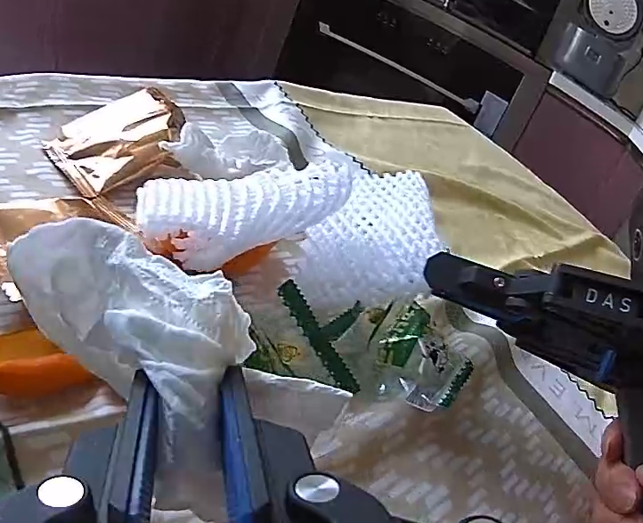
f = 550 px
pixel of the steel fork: steel fork not found
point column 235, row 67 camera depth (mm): 1656
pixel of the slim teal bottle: not found
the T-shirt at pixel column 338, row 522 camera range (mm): T-shirt not found
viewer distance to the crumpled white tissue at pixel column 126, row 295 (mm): 115
